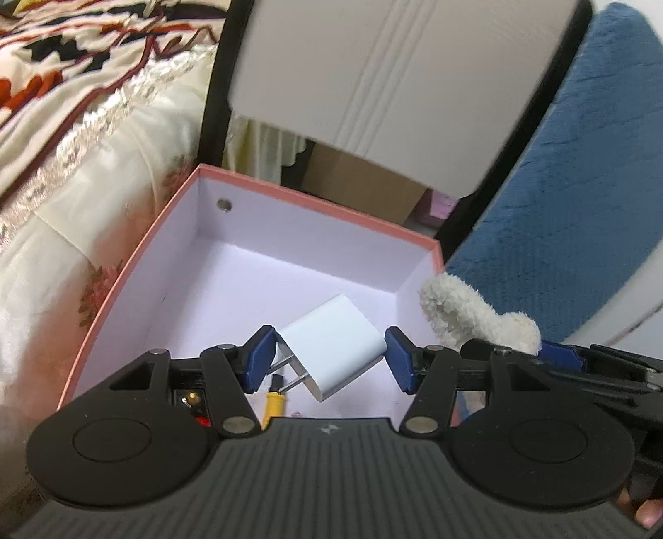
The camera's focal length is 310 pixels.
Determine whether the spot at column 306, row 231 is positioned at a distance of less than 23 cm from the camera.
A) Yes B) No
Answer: B
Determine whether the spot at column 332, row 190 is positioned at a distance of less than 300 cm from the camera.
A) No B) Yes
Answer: B
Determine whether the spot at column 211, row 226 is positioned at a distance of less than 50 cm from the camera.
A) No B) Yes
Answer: B
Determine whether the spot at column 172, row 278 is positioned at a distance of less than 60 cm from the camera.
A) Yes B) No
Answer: A
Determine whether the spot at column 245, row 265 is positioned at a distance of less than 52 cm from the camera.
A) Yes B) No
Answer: A
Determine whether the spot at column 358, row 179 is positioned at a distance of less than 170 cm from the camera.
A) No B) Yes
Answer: B
